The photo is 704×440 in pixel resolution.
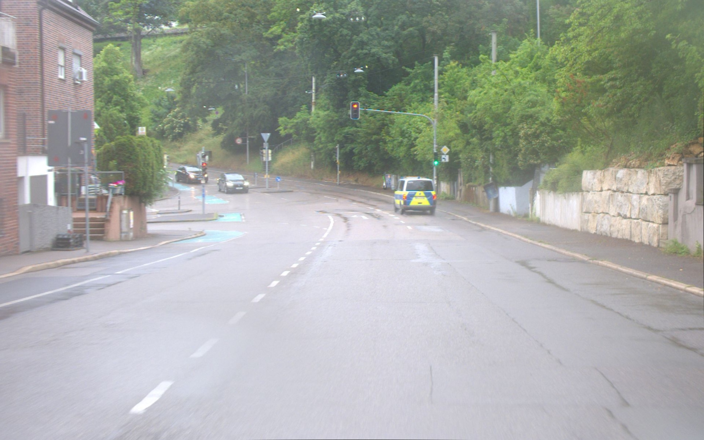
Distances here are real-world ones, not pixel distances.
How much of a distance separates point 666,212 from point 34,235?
1598 centimetres

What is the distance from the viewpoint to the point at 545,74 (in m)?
61.1

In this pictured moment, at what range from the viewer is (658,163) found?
35.0 m

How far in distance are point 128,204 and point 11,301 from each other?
2601 cm

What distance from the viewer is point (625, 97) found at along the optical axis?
36434mm

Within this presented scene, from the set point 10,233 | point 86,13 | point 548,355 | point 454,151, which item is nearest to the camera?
point 548,355

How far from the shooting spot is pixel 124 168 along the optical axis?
4836 centimetres

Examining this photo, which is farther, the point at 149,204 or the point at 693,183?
the point at 149,204

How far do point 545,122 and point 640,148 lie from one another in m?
16.4

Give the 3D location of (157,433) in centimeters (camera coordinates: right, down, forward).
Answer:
(-122, 138, 799)

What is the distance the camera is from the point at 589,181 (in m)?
43.4

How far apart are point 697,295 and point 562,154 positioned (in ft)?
124

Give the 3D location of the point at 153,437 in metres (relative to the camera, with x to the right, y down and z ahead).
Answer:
(-1.23, 1.39, 7.92)

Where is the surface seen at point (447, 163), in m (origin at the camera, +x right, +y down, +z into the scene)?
(5.96, -3.15, 76.62)

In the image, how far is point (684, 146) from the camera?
32.7 metres

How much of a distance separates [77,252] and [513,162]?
1342 inches

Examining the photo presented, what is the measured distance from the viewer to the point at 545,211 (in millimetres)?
54799

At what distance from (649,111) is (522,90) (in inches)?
698

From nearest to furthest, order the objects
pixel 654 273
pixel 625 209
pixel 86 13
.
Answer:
pixel 654 273
pixel 625 209
pixel 86 13

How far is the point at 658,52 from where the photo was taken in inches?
1561

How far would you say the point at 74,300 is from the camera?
59.5 ft

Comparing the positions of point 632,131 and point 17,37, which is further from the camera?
point 632,131

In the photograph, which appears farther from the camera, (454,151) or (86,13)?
(454,151)
